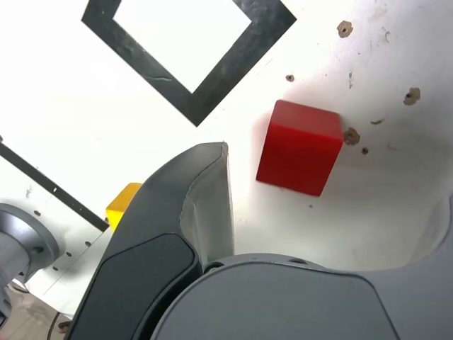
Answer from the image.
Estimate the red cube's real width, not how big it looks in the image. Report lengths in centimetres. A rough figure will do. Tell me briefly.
Just about 4 cm.
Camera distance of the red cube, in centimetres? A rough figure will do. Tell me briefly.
The depth is 15 cm.
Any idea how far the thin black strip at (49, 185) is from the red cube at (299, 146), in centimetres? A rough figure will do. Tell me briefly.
Roughly 27 cm.
